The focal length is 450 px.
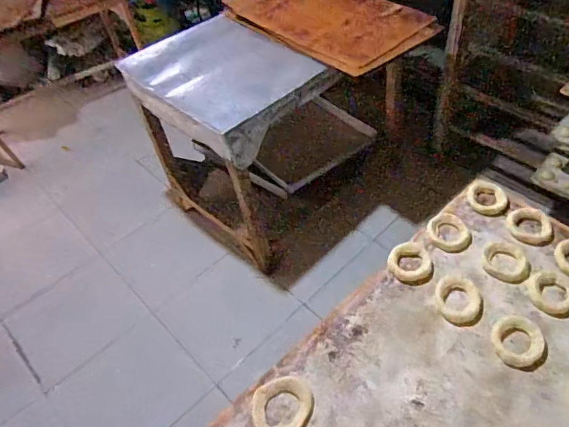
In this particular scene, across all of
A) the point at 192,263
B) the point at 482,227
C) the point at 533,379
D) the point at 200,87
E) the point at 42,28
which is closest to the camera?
the point at 533,379

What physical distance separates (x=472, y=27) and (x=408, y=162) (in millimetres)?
626

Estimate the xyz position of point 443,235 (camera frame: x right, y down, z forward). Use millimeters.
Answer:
(234, 32, 643)

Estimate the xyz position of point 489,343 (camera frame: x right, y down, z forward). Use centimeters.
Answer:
(25.1, 16.0, 53.2)

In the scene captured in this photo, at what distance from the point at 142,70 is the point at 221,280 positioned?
0.857 meters

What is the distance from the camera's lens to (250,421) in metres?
0.513

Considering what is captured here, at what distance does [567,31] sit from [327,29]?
2.868 ft

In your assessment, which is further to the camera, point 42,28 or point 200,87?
point 42,28

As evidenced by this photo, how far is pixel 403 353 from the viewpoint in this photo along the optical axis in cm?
54.3

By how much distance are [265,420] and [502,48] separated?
69.04 inches

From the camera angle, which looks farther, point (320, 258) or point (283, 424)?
point (320, 258)

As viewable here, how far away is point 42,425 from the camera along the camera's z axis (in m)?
1.662

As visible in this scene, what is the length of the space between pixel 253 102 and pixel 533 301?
112.4cm

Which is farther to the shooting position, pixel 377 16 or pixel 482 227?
pixel 377 16

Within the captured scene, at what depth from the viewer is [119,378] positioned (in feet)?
5.714

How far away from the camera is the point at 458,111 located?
1916mm

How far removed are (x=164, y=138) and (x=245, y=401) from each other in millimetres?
1541

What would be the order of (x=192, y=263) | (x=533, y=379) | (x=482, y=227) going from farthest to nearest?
(x=192, y=263) > (x=482, y=227) > (x=533, y=379)

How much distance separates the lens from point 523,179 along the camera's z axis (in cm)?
186.0

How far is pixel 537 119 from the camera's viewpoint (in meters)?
1.733

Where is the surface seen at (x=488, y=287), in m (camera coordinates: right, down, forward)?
(0.273, 0.099, 0.579)

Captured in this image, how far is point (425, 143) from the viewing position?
2.002m

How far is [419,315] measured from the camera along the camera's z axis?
57.0 centimetres
